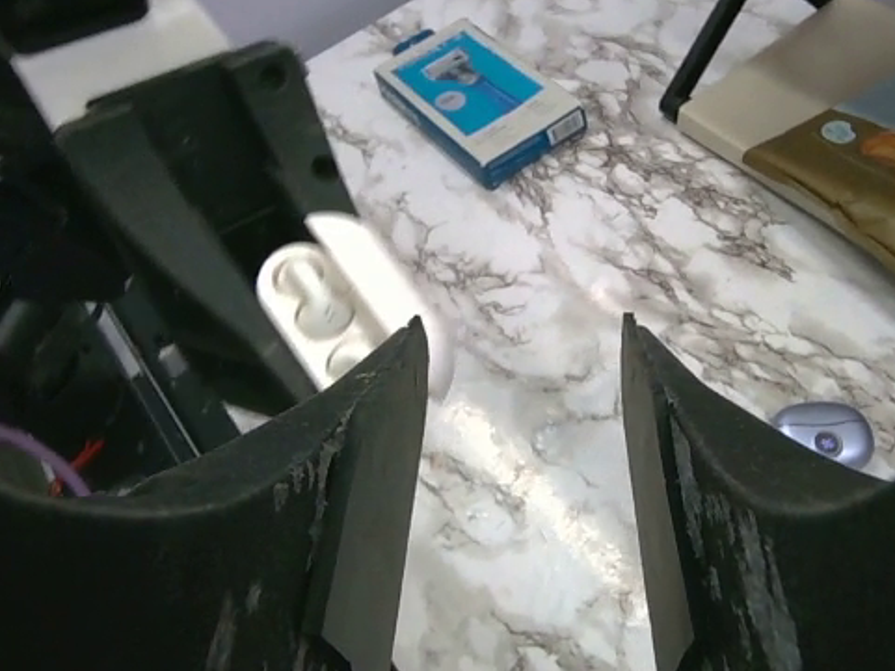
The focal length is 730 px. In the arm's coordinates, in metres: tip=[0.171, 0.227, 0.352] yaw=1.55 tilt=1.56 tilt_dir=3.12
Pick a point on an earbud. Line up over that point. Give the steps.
Earbud: pixel (326, 316)
Spot straight below the gripper: (605, 661)
Error right in the image ≈ -0.060 m
Error up in the image ≈ 0.035 m
Image right, in the arm's axes = (cos(yaw), sin(yaw)) = (cos(1.55), sin(1.55)) = (0.021, 1.000)
Image up, in the arm's axes = (-sin(yaw), cos(yaw)) = (-1.000, 0.021)
Move = error right · image right + error up · image up = -0.060 · (0.021, 1.000) + 0.035 · (-1.000, 0.021) = (-0.036, -0.059) m
Goal = tip + move = (0.171, 0.227) + (-0.036, -0.059) = (0.135, 0.168) m
Length of the move = √((-0.036)² + (-0.059)²) = 0.069 m
Lined up before the move (within 0.02 m)? 0.069 ≥ 0.02, so no
